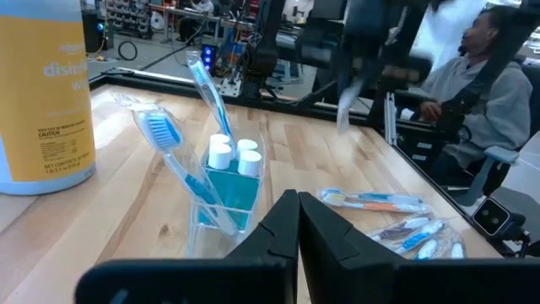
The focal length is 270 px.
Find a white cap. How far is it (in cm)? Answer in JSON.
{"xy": [250, 156], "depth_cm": 29.2}
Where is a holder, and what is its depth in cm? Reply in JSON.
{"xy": [237, 187], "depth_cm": 29.0}
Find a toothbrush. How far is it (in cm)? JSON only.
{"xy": [156, 125], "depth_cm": 16.4}
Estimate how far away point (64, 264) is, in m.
0.25
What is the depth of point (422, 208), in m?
0.44
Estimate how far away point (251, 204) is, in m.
0.29
